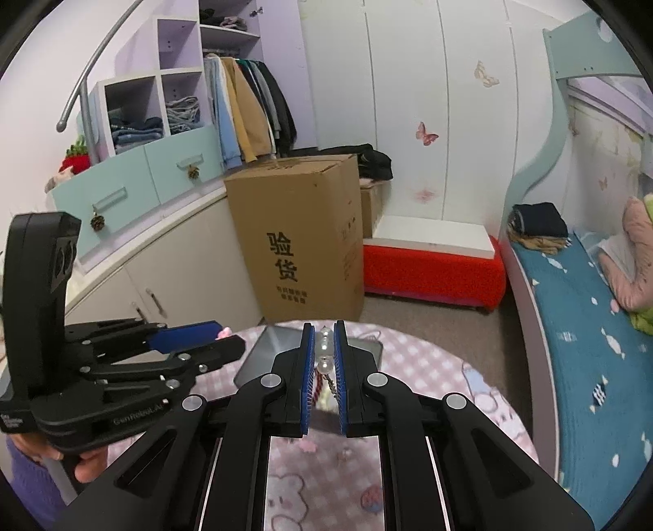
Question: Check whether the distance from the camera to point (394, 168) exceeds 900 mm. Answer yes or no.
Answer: Yes.

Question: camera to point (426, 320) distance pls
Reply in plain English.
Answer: 1250 mm.

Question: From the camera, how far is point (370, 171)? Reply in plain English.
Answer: Depth: 1133 mm.

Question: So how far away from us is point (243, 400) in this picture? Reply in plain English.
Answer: 68 mm from the camera.

